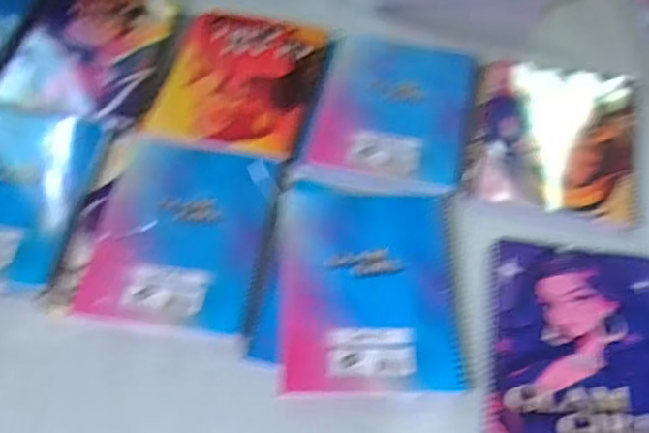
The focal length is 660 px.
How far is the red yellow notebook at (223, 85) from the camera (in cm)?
69.3
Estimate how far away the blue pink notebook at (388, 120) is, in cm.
67.6
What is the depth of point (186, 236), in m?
0.589
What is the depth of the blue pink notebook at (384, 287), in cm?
56.5
